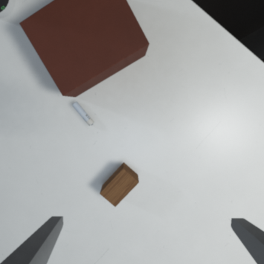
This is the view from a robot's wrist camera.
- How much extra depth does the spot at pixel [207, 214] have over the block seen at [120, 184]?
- 4.6 centimeters
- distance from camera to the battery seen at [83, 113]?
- 30.8 centimeters
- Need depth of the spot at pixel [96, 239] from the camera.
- 35.3 centimeters
